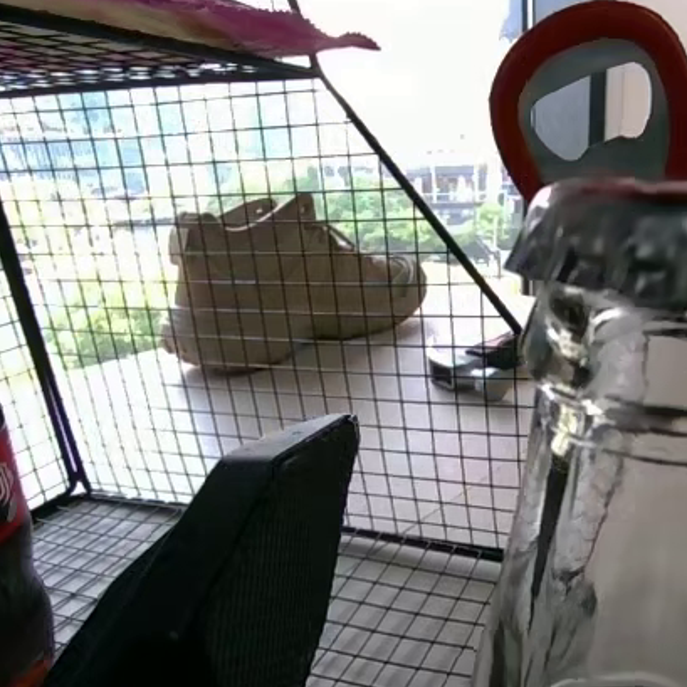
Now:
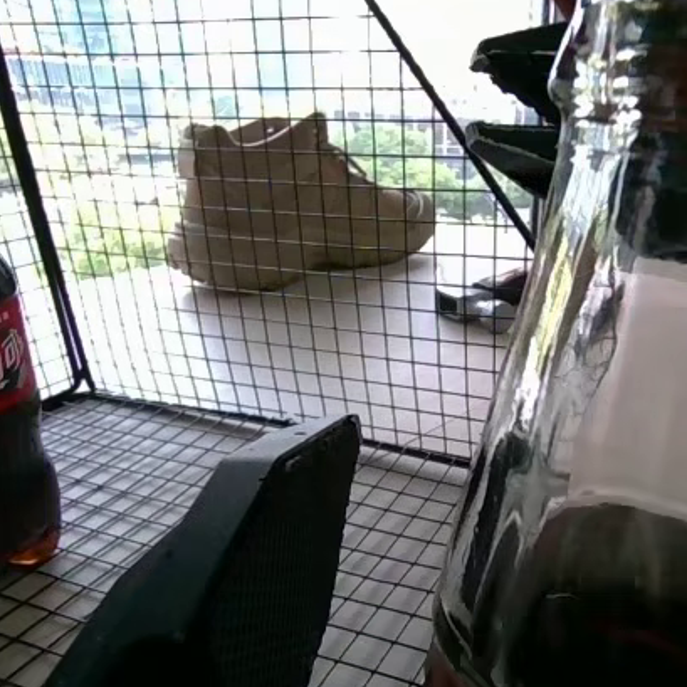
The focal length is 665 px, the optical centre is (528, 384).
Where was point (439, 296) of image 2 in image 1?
[431, 363]
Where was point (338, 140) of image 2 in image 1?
[320, 209]
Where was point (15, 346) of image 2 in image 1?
[5, 480]
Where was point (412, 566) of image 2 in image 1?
[417, 671]
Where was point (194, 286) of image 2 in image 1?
[185, 368]
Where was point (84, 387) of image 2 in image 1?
[80, 488]
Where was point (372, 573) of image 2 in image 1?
[376, 681]
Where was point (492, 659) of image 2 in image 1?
out of view
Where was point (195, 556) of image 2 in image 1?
on the gripper
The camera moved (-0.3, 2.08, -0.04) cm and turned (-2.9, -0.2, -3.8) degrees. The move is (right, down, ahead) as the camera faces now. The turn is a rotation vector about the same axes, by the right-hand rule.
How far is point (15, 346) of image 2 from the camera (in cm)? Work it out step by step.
Match in image 1: (5, 480)
Lens distortion: too large to triangulate
Estimated depth ≈ 20.5 cm
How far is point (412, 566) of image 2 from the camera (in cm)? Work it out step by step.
Match in image 1: (417, 671)
Lens distortion: small
Corrected for the turn = (417, 671) rotated by (2.9, 0.2, 3.8) degrees = (404, 624)
Disparity in y = 624 - 566 = 58 px
Pixels from centre = 624 - 384 = 240 px
Depth = (focal length * move down - pixels from centre * move ahead) / disparity = (665 * 2.08 - 240 * (-0.04)) / 58 = (1383.2 - (-9.6)) / 58 = 1392.8 / 58 = 24.0 cm
